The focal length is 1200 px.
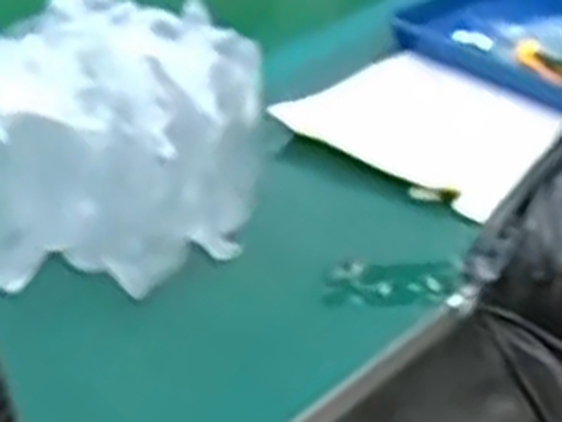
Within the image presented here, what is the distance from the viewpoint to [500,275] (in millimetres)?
695

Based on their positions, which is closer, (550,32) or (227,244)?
(227,244)

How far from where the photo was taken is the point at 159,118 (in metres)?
0.615

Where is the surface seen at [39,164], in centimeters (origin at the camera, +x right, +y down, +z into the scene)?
(-12.9, -2.5, 64.1)

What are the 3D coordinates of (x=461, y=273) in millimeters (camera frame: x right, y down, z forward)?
(102, 36, 688)

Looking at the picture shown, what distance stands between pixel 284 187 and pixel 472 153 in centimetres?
22.2

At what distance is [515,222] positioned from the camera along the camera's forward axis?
729 mm

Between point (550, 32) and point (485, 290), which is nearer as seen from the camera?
point (485, 290)

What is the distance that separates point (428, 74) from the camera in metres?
0.931

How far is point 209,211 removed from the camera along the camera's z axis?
2.342 ft

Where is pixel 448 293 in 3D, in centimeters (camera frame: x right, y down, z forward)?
(9.4, 4.7, 68.3)

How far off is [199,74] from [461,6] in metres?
0.408

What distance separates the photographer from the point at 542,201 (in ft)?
2.445

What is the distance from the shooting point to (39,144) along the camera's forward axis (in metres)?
0.633

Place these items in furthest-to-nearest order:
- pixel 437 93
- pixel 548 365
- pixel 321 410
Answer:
1. pixel 437 93
2. pixel 548 365
3. pixel 321 410

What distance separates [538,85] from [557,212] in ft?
0.556

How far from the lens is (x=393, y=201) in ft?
2.485

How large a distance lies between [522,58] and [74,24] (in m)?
0.350

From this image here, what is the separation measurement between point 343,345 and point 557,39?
406 millimetres

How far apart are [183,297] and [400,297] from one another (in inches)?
5.06

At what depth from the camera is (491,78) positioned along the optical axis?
0.902 m

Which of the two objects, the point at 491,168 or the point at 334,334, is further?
the point at 491,168

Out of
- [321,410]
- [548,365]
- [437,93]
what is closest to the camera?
[321,410]
